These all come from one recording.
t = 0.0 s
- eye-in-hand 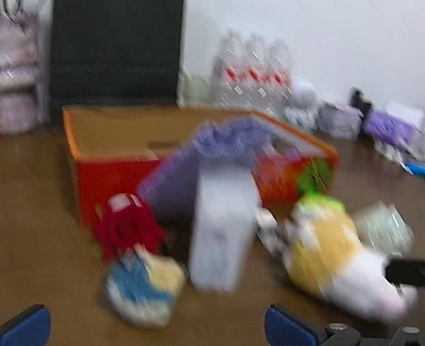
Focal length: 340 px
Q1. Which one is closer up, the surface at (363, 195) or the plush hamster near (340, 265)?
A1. The nearer one is the plush hamster near (340, 265).

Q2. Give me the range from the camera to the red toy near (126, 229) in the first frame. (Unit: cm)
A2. 26.4 centimetres, roughly.

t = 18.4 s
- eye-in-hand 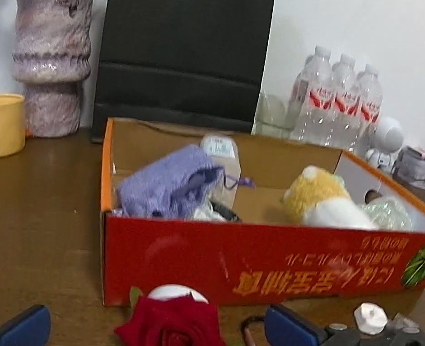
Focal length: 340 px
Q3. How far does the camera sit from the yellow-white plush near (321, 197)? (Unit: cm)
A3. Roughly 29.4 centimetres.

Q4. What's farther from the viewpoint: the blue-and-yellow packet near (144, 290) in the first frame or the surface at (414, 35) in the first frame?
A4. Probably the surface at (414, 35) in the first frame.

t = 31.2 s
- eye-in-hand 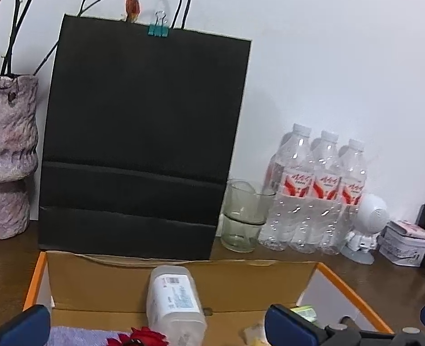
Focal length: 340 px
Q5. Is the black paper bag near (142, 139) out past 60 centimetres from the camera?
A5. No

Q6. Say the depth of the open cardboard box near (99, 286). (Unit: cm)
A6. The open cardboard box near (99, 286) sits about 31.7 centimetres away.

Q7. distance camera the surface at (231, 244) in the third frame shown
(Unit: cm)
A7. It's roughly 56.1 centimetres from the lens.

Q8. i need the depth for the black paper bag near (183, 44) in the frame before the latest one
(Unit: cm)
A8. Depth: 48.8 centimetres.

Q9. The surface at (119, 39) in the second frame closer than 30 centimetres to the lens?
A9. No

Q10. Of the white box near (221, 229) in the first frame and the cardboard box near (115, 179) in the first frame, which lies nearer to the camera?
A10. The white box is in front.

